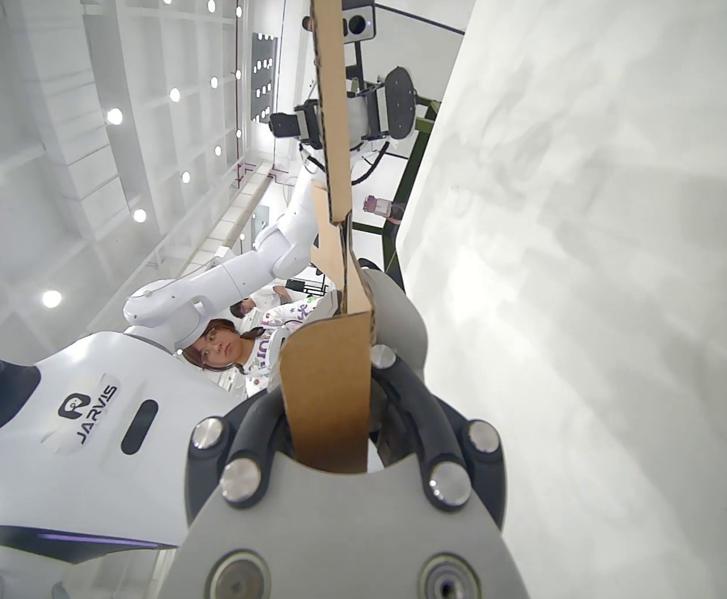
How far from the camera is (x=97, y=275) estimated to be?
12.948 ft

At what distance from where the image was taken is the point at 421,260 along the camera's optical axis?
1.766 feet

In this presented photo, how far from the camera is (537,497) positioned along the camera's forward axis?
0.222 meters

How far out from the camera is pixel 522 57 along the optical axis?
291 mm

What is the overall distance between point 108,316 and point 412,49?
5.319 m

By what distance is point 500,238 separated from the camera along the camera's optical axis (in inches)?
12.33

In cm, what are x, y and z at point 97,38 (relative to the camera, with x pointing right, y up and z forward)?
(-363.8, 356.9, 306.1)

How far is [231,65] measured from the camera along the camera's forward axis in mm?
5471

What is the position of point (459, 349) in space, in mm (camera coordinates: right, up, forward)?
(127, -66, 374)

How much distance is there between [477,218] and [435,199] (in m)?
0.165

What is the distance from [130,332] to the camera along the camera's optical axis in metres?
0.468

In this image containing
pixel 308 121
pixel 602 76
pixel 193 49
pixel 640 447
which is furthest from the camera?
pixel 193 49

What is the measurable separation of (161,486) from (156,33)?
631.1 centimetres

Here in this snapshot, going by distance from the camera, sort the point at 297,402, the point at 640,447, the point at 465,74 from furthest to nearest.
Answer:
the point at 465,74 → the point at 640,447 → the point at 297,402

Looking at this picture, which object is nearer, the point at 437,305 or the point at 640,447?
the point at 640,447

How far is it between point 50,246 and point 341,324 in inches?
211.88

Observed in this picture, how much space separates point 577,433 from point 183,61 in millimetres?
6845

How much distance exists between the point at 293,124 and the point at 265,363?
0.874 meters

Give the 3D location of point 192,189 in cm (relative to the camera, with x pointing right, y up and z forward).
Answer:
(-360.9, 230.4, 547.5)

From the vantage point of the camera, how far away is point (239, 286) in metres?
0.562

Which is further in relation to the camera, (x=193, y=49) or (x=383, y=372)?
(x=193, y=49)

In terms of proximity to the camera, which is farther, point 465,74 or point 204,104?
point 204,104

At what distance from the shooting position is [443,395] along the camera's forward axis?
0.403 metres
